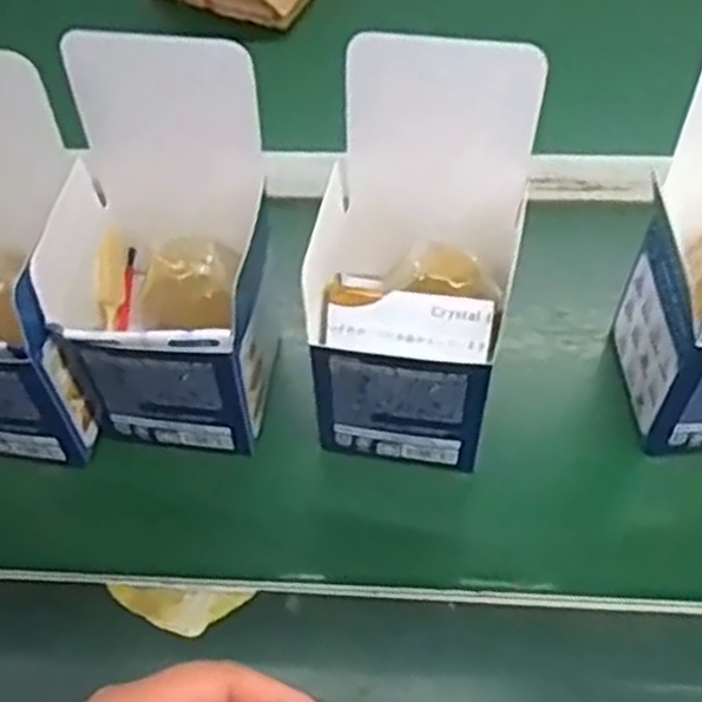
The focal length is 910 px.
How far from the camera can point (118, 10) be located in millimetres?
888

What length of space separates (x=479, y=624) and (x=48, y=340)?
0.780 ft

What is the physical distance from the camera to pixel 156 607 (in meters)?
0.421

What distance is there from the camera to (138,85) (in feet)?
1.323

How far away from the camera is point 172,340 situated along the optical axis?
15.74 inches

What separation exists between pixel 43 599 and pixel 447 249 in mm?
257

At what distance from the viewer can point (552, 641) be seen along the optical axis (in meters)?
0.404

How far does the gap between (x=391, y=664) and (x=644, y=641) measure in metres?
0.115

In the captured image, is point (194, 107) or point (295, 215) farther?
point (295, 215)

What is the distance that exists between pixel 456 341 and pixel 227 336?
0.103 metres

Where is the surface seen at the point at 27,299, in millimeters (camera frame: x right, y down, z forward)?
(-140, -22, 396)

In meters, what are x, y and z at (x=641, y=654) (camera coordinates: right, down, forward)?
(0.130, 0.136, 0.400)

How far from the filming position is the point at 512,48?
0.373 m

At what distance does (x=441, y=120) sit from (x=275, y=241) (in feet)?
0.332

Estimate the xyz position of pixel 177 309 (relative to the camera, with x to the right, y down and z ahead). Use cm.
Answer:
(-8.0, -1.8, 42.4)

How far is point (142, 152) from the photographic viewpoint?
0.428 m

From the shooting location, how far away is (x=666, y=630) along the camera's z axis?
40.8 centimetres

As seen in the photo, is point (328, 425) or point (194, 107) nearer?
point (194, 107)

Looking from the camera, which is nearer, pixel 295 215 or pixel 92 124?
pixel 92 124

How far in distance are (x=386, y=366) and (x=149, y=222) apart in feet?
0.457

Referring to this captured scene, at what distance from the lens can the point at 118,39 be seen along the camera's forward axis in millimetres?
389
